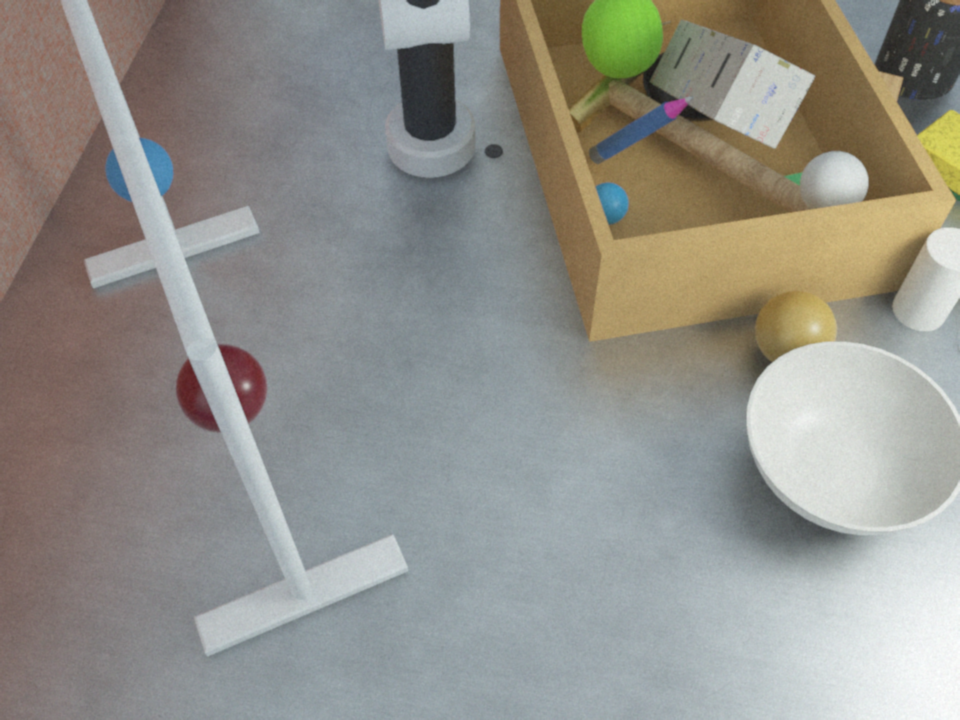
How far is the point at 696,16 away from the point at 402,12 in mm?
408

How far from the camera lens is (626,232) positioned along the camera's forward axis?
3.219 feet

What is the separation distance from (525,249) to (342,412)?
240 millimetres

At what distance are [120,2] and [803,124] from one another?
724 mm

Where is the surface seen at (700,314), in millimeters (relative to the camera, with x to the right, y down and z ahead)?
(196, -40, 914)

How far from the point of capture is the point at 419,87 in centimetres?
95.0

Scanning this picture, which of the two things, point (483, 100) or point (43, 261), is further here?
point (483, 100)

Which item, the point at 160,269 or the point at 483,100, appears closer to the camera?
the point at 160,269

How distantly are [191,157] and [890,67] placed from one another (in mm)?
726

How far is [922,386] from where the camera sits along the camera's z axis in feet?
2.70

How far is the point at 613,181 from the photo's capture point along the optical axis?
1.02 metres

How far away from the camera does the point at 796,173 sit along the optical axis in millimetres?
1022

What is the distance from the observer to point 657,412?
0.87 metres

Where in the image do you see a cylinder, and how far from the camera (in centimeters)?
[931,283], 87.0 centimeters

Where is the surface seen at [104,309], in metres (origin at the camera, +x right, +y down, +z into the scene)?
(-0.343, -0.046, 0.939)

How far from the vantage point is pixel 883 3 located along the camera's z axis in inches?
46.10

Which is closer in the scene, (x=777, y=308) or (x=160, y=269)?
(x=160, y=269)

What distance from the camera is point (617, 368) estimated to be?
2.950 feet

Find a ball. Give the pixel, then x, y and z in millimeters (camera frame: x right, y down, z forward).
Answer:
(612, 201), at (123, -147, 955)
